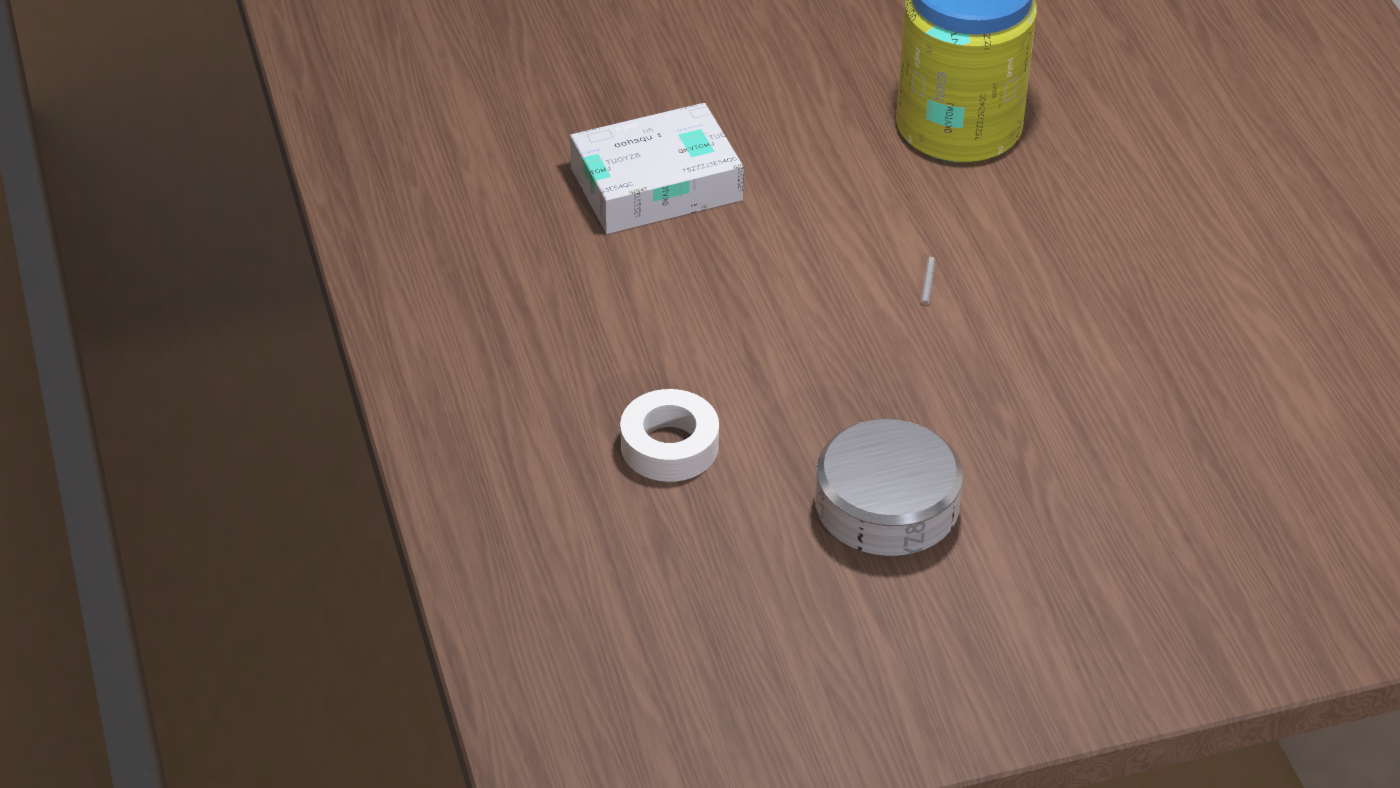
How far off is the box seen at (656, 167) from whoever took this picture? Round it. 181 cm
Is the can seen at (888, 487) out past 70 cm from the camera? Yes
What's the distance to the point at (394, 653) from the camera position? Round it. 271 cm
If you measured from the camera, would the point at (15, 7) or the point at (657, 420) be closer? The point at (657, 420)
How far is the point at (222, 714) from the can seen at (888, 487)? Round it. 122 cm
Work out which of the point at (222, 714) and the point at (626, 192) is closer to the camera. The point at (626, 192)
